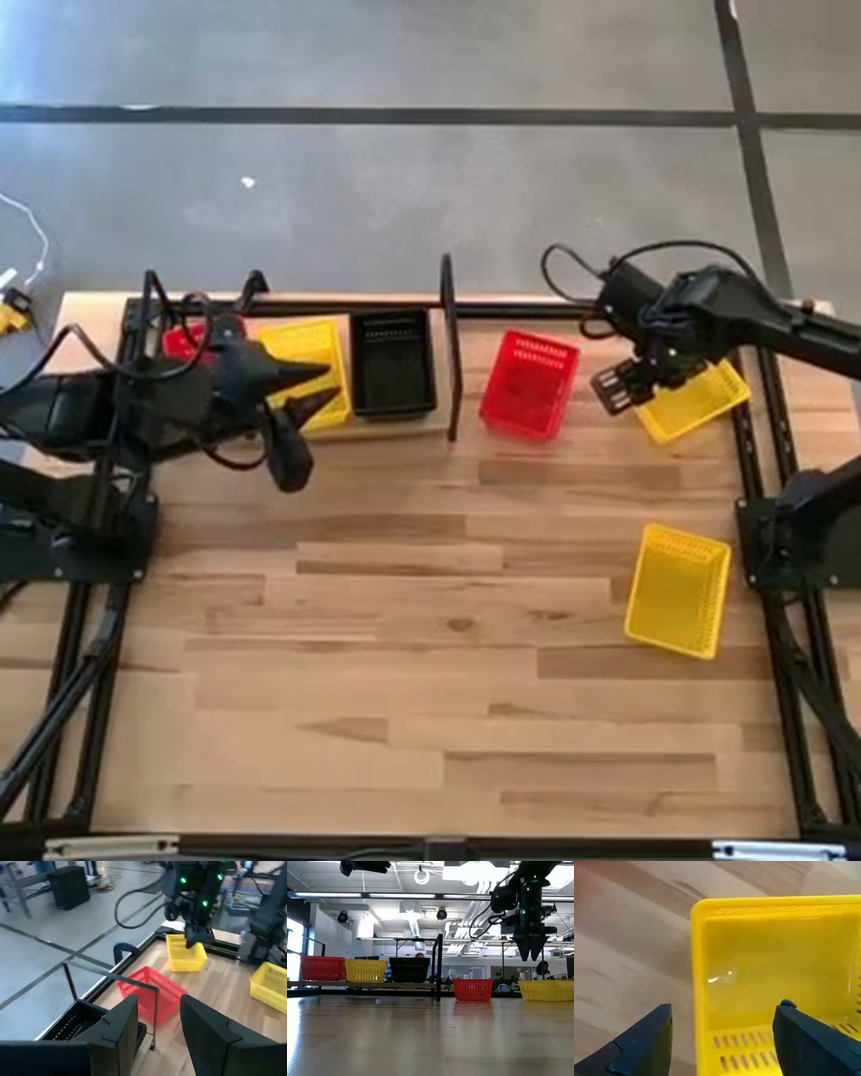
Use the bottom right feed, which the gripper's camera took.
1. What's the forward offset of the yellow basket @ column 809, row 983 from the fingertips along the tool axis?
4.8 inches
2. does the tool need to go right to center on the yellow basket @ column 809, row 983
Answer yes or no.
Yes
